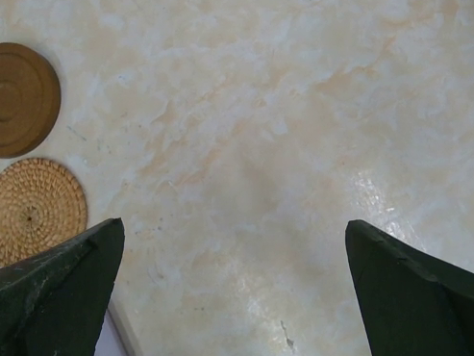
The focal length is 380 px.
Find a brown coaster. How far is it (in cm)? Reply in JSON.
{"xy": [6, 94], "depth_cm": 35.2}
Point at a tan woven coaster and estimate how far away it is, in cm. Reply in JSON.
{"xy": [34, 210], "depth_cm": 33.9}
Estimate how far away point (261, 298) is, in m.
0.30
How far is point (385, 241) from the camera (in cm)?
11.8
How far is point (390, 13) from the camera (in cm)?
30.8
